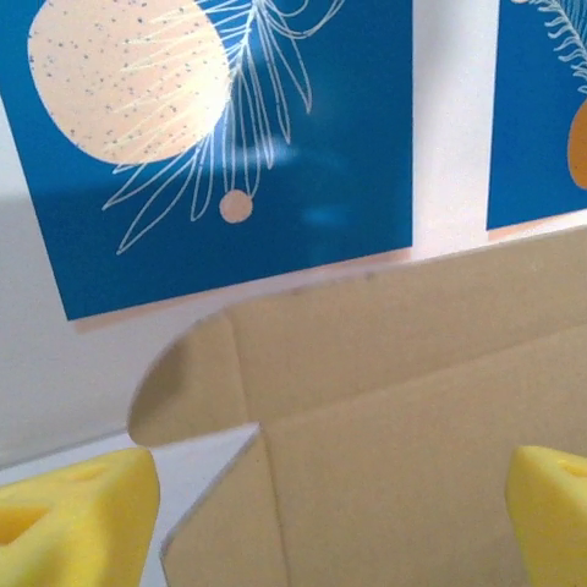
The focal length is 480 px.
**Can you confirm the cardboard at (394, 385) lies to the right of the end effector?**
yes

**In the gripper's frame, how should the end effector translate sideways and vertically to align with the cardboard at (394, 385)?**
right by 0.027 m and down by 0.049 m

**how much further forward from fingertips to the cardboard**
roughly 0.095 m

